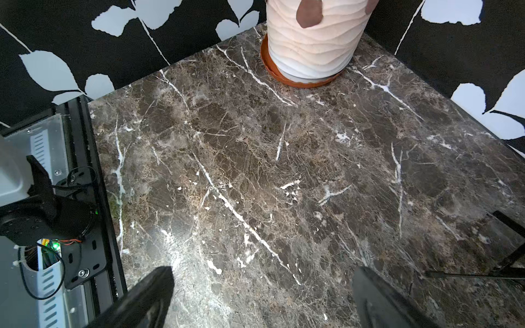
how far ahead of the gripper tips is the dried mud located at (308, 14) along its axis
about 0.296 meters
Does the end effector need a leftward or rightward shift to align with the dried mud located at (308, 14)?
right
